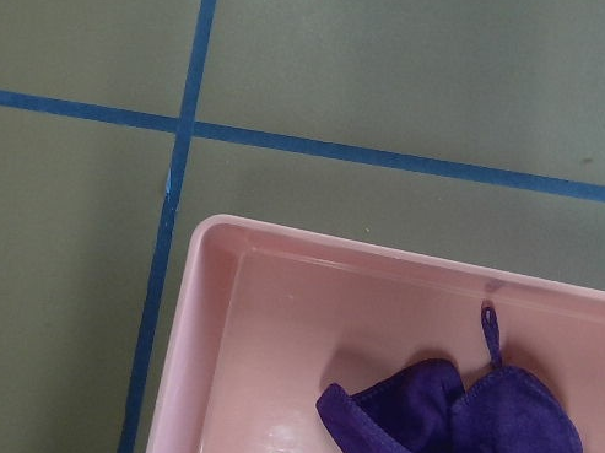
Query: How far back from the lens is the tray at <228, 402> in centimeters? Format: JSON
Result: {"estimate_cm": 35.3}
Query: Of the two, the spot at pixel <208, 237> and the cloth at <487, 438>, which is closest to the camera? Format: JSON
Result: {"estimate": "spot at pixel <208, 237>"}
Query: Please tell me the depth of the spot at pixel <38, 84> as seen from the camera. I need it in centimeters. Format: JSON
Result: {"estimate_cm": 37.4}
Query: How far from the camera would you say the spot at pixel <236, 363> is in centimeters? Format: JSON
Result: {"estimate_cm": 35.5}
Query: the depth at the spot at pixel <454, 241> in centimeters? Format: JSON
Result: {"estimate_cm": 36.3}
Query: Is the spot at pixel <179, 173> nearer than 90 centimeters to the camera or not? Format: JSON
Result: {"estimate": true}
